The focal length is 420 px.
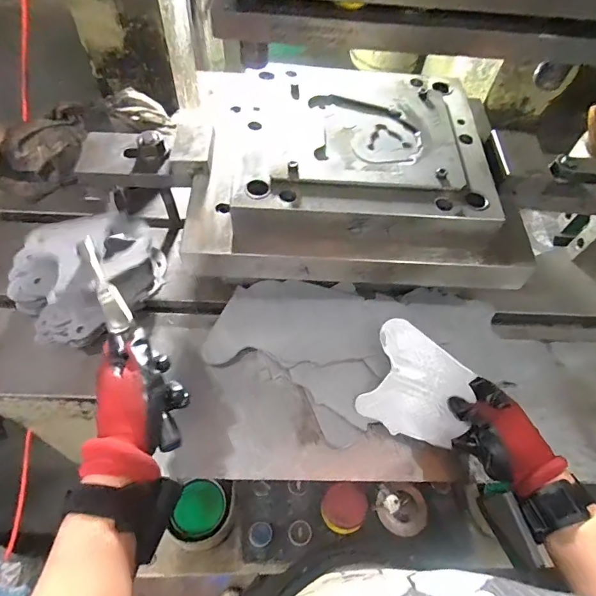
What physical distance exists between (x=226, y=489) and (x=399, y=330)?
304 mm

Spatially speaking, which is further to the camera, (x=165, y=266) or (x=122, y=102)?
(x=122, y=102)

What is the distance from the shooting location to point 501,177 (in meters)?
0.579

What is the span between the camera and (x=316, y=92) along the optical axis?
0.589 metres

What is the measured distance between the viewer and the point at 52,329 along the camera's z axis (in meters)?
0.538

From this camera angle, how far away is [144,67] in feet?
2.638

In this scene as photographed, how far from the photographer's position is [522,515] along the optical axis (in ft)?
1.366

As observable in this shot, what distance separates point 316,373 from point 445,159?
1.040 ft

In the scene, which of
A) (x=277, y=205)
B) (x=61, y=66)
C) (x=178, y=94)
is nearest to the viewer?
(x=277, y=205)

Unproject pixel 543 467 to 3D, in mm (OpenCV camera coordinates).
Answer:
(247, 170, 426)

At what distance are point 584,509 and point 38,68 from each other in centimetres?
190.2

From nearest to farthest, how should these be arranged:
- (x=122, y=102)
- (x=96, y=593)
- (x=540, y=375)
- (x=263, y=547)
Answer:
1. (x=96, y=593)
2. (x=263, y=547)
3. (x=540, y=375)
4. (x=122, y=102)

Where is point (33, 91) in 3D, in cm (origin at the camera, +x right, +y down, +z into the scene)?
(-94.3, -73.8, 151.3)

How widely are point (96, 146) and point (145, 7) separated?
293 mm

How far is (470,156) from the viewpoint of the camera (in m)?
0.554

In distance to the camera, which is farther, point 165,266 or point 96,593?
point 165,266

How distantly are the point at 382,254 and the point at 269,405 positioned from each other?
24.5cm

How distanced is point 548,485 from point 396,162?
39.1cm

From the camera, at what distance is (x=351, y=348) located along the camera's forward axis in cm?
61.1

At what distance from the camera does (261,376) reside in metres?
0.574

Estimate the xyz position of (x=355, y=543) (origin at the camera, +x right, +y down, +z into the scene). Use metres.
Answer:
(0.074, 0.319, 0.551)

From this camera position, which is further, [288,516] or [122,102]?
[122,102]

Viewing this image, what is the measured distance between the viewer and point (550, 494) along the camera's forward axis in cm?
40.5
